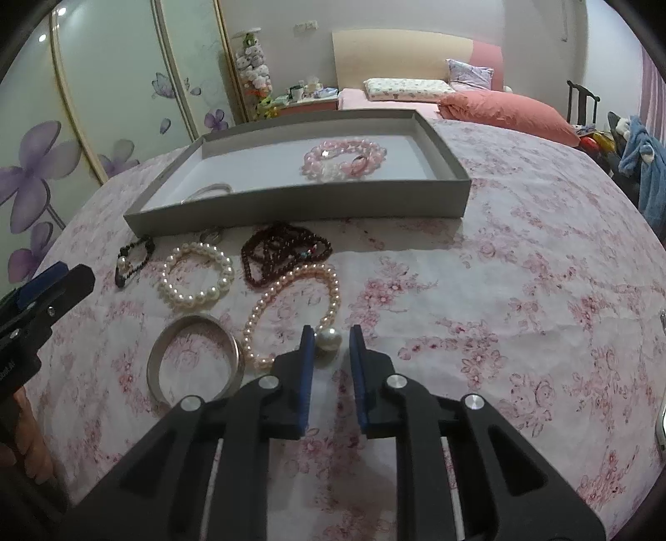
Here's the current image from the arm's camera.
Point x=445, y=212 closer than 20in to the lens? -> Yes.
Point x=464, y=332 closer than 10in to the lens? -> Yes.
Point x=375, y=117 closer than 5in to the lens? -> No.
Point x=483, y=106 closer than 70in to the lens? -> Yes.
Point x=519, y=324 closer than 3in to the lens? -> No.
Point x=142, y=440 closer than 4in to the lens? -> Yes.
